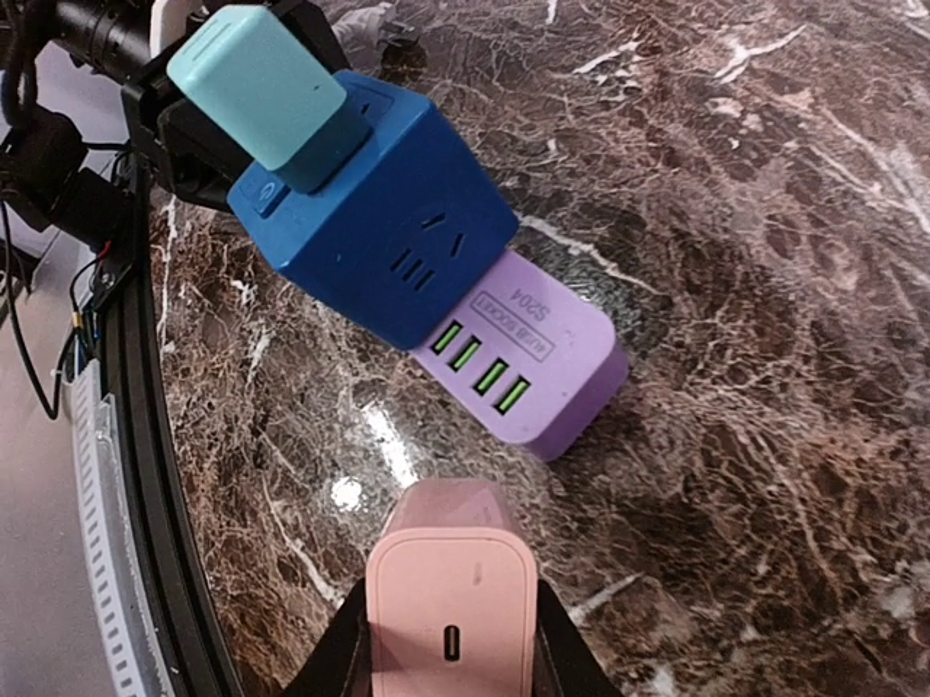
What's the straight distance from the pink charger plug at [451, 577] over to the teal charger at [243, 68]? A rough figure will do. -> 11 centimeters
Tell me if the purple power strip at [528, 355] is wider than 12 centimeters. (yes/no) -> no
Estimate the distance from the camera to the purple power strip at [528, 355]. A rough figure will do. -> 15 centimeters
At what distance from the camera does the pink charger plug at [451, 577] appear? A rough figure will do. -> 7 centimeters
